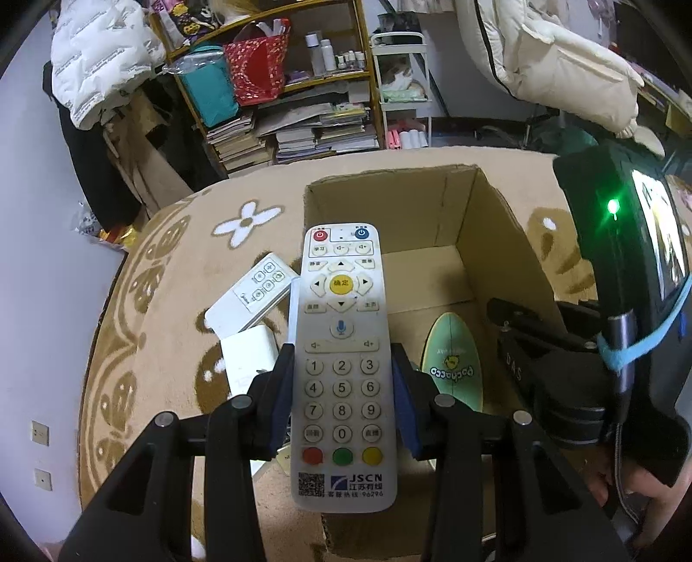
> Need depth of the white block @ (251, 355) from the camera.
It's about 22.7 centimeters away.
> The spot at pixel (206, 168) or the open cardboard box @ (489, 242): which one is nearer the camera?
The open cardboard box @ (489, 242) is nearer the lens.
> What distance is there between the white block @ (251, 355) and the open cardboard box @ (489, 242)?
22.8 centimeters or so.
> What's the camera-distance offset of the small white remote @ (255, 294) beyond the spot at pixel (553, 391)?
Depth difference is 20.4 centimeters.
